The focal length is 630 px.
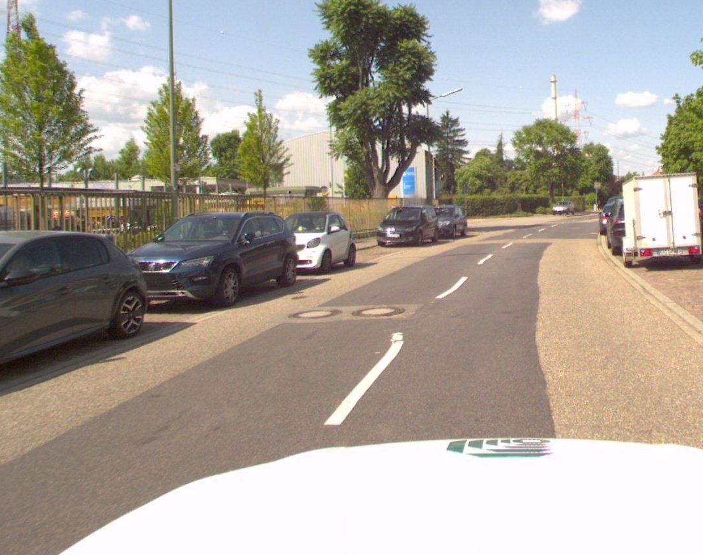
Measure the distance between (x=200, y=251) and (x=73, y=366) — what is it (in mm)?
3772

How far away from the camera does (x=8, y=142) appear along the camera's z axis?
15106 millimetres

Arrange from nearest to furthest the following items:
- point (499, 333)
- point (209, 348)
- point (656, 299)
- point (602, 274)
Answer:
1. point (499, 333)
2. point (209, 348)
3. point (656, 299)
4. point (602, 274)

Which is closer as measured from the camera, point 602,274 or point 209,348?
point 209,348

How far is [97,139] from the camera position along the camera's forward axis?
16.0m

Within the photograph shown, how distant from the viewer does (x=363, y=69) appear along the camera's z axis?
3486 centimetres

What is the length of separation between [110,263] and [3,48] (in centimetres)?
875

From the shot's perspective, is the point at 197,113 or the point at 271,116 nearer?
the point at 197,113

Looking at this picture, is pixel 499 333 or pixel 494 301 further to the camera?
pixel 494 301

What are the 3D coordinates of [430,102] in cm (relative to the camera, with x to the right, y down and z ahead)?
(527, -1124, 4034)

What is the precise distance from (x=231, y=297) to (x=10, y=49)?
821 centimetres

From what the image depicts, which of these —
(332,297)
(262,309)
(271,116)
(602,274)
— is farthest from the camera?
(271,116)

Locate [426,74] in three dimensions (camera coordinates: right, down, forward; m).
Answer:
(4.31, -11.28, 34.78)

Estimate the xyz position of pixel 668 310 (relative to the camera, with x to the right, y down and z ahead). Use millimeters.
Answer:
(4526, 514, 8441)

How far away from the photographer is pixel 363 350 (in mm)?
7060

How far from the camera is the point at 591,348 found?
6.32 meters

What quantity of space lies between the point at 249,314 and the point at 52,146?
7.68 metres

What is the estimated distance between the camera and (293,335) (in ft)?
27.3

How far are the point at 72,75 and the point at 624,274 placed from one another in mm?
13075

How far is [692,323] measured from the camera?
744 cm

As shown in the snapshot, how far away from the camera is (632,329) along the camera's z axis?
7.28 metres

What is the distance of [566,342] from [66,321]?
5.58m

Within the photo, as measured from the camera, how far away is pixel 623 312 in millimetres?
8316
